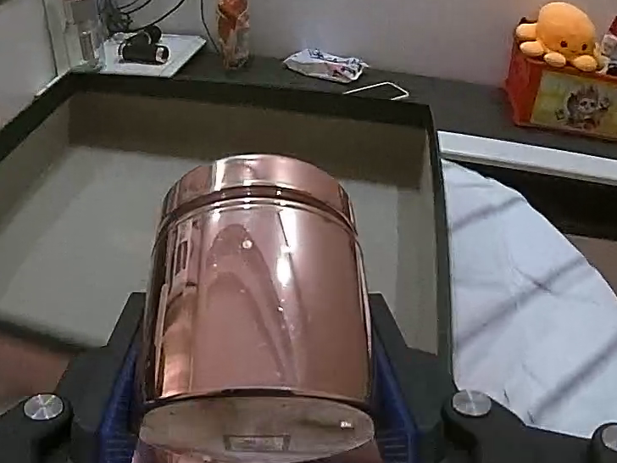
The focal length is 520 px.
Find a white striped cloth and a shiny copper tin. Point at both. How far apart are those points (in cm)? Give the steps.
White striped cloth: pixel (535, 275), depth ≈ 27.7 cm
Shiny copper tin: pixel (259, 283), depth ≈ 9.1 cm
Gap in the image plane ≈ 17.3 cm
Depth gap = 27.7 − 9.1 = 18.6 cm
Total distance = √(gap in the image plane² + depth gap²) = √(17.3² + 18.6²) = 25.4 cm
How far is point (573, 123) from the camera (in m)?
1.009
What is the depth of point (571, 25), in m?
0.911
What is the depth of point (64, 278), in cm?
28.6
